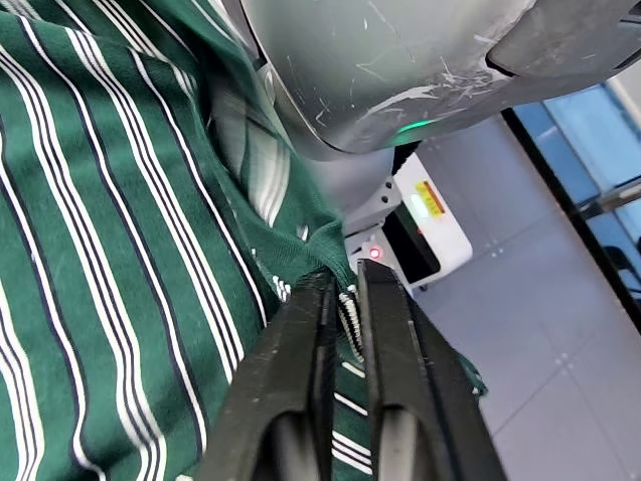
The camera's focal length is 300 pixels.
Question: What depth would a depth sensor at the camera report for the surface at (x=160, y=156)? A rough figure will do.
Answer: 14 cm.

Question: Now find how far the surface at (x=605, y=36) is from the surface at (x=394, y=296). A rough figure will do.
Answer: 15 cm.

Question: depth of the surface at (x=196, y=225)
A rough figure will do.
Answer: 13 cm.

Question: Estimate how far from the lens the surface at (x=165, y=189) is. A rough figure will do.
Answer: 13 cm.

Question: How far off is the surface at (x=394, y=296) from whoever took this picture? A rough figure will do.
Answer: 7 cm.

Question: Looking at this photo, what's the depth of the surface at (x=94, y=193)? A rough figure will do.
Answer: 13 cm.

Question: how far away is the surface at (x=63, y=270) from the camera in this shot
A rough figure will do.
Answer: 11 cm.

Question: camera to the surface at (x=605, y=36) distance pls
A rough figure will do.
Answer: 12 cm.

